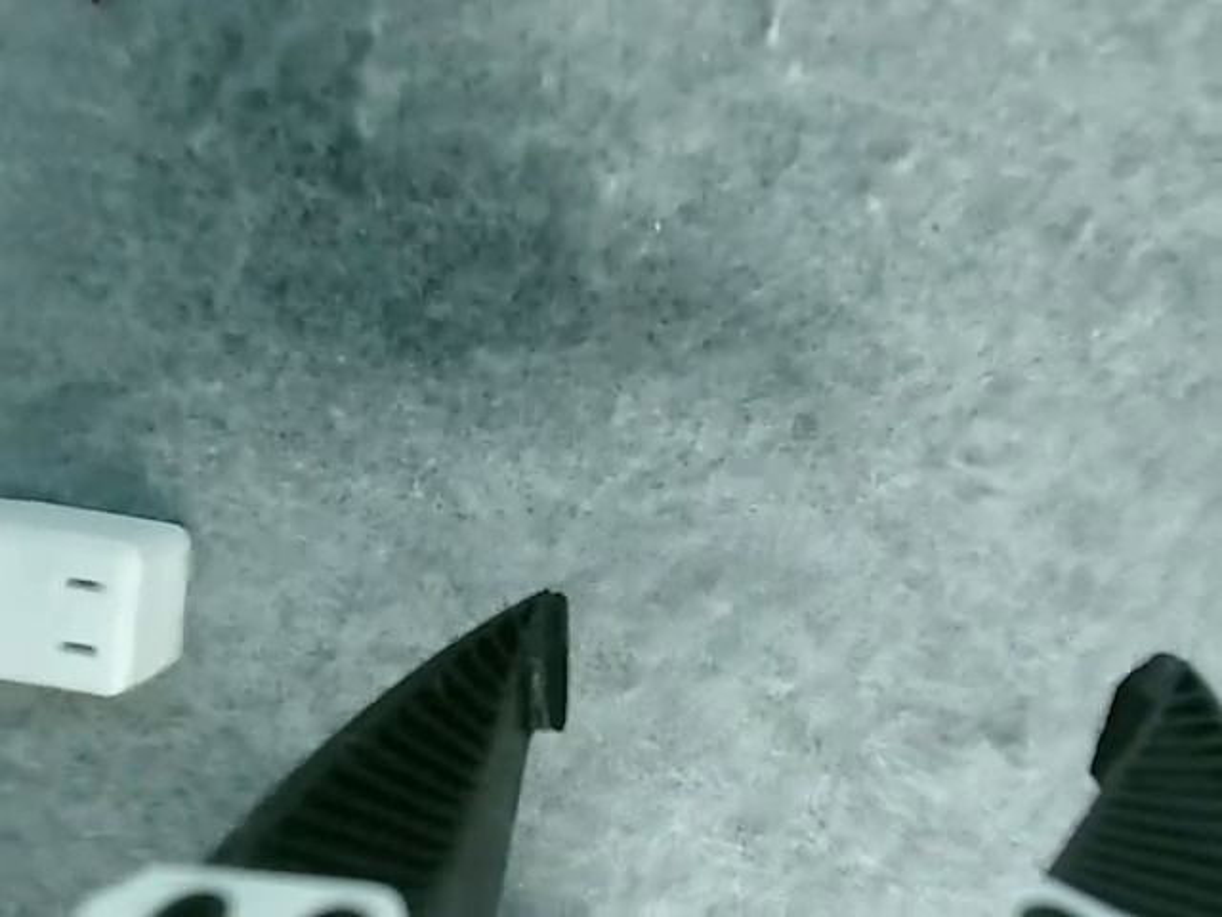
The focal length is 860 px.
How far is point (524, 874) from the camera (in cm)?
17.9
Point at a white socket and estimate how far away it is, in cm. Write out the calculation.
Pixel: (88, 608)
Edges: (80, 692), (97, 513)
Size in the image = sqrt((97 - 80)^2 + (692 - 513)^2) = 180 px
Actual size ≈ 3.2 cm
Depth = focal length * actual size / size in the image = 860 * 3.2 / 180 = 15.3 cm
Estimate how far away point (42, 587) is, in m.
0.151
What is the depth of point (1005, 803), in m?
0.183
